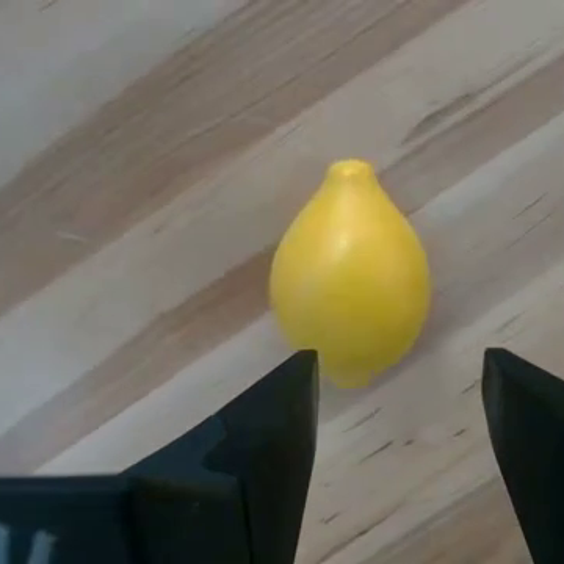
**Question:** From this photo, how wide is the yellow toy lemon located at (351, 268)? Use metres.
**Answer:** 0.047

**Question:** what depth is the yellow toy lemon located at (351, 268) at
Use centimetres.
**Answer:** 13.7

